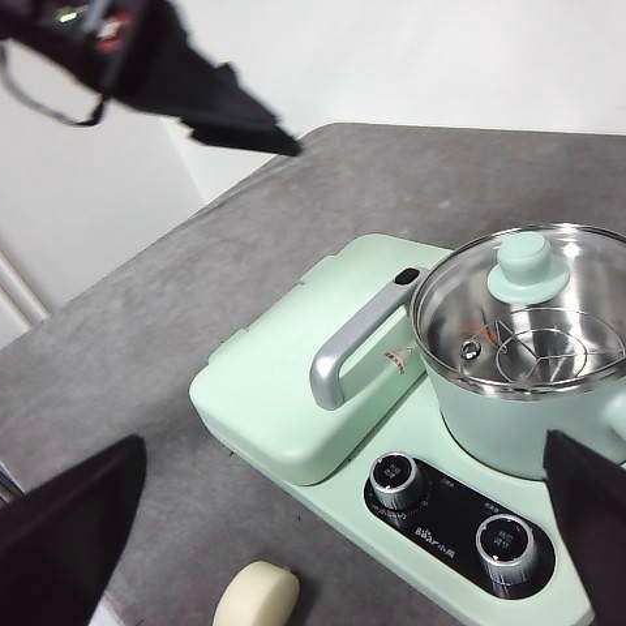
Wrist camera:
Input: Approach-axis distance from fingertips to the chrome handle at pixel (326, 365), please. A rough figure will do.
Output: approx. 28 centimetres
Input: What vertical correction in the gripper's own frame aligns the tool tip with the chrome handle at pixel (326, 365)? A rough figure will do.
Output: 12 centimetres down
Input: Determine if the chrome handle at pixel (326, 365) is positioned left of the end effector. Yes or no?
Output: yes
